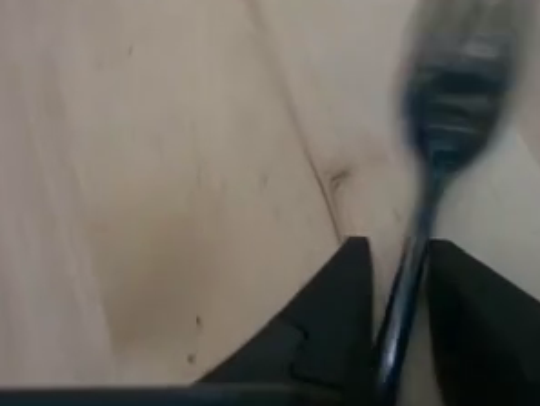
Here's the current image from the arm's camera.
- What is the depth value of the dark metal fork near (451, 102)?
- ~101 millimetres.
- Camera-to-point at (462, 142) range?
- ~98 millimetres.
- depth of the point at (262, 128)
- ~104 millimetres.
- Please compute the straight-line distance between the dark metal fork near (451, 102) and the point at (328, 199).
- ~28 millimetres.
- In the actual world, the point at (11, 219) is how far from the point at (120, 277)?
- ~24 millimetres.
